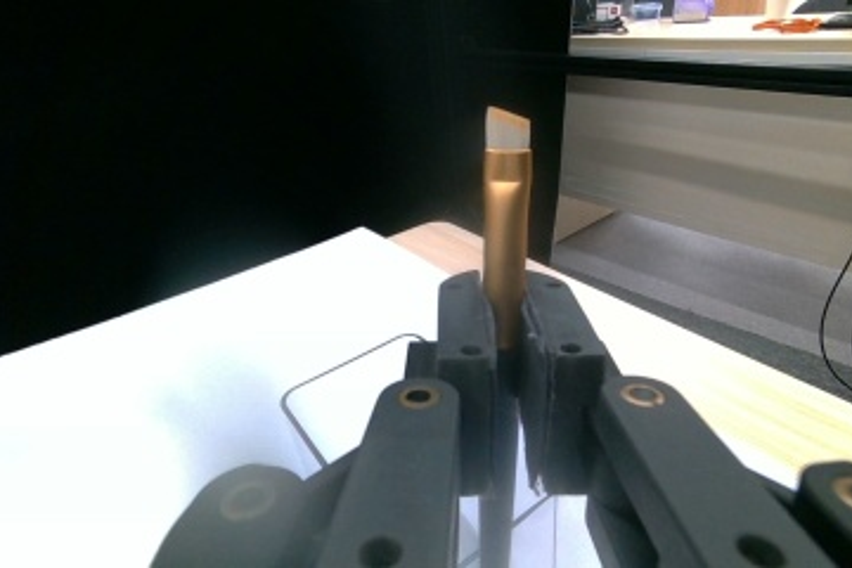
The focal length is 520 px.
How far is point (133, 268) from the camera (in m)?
0.769
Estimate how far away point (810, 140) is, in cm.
109.7
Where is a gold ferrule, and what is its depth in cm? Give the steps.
Pixel: (507, 162)
Edge pixels: (507, 150), (507, 349)
Apparent span = 349 - 150 = 199 px
Physical span: about 3.5 cm
Distance = focal length * physical span / apparent span = 520 * 3.5 / 199 = 9.1 cm
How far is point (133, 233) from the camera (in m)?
0.756
